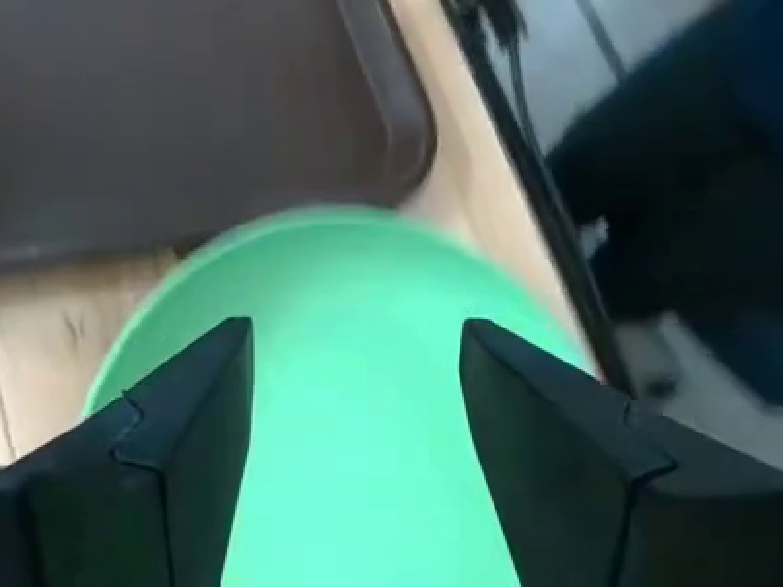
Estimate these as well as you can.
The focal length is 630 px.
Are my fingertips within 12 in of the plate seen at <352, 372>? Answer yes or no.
yes
